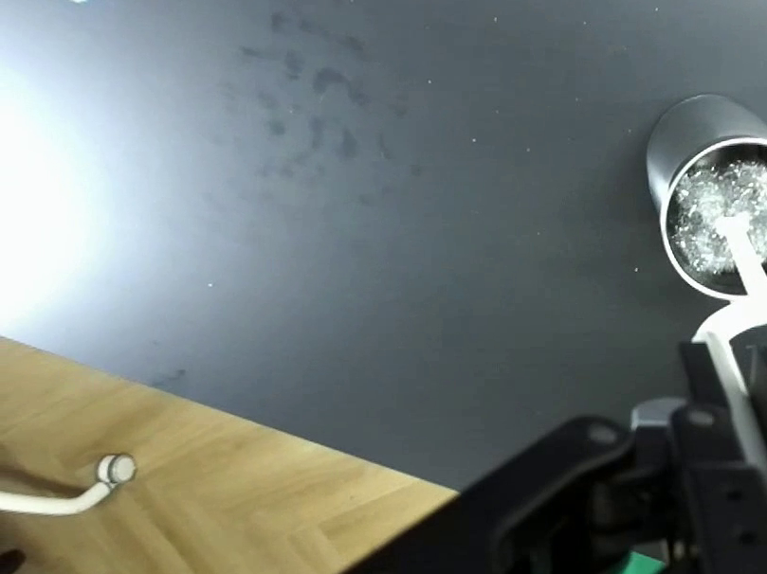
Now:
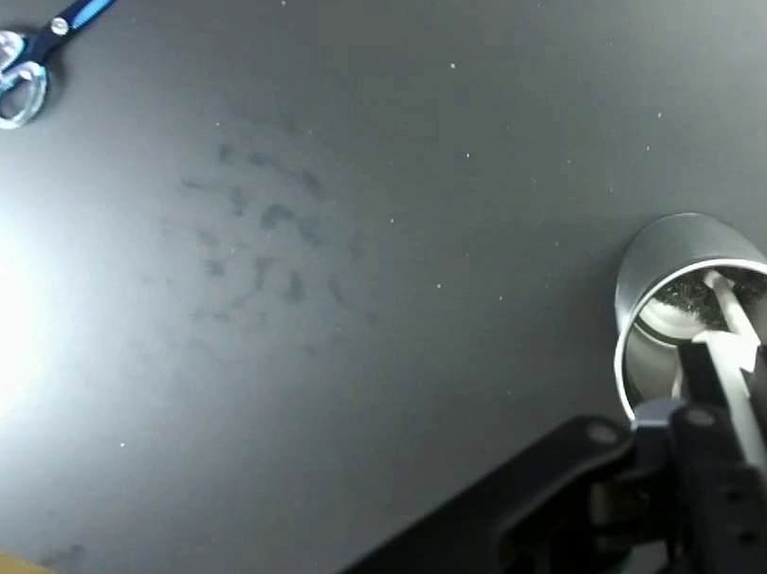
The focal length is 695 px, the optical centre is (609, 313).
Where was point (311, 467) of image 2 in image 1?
[371, 301]
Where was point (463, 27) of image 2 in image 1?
out of view
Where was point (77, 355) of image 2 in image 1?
[163, 208]
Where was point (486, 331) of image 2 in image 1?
[516, 180]
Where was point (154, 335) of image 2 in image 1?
[227, 189]
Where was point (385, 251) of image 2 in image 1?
[424, 109]
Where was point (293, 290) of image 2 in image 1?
[346, 146]
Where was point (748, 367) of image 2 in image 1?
moved
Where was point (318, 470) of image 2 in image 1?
[377, 303]
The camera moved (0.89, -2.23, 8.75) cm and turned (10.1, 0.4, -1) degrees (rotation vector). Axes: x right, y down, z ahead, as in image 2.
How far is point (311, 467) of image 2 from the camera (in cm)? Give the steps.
Match in image 1: (371, 301)
Lens distortion: small
Corrected for the turn = (371, 301) rotated by (-10.1, -0.4, 1) degrees = (362, 420)
Parallax in x = 362 - 311 = 51 px
Pixels from centre = 362 - 609 = -247 px
Depth = (focal length × move right - pixels from centre × move ahead) / parallax = (695 × 0.89 - (-247) × 8.75) / 51 = (618.55 - (-2161.25)) / 51 = 2779.8 / 51 = 54.5 cm
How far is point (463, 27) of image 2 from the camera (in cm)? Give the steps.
Match in image 1: out of view, so can't triangulate
Estimated depth ≈ 46.8 cm
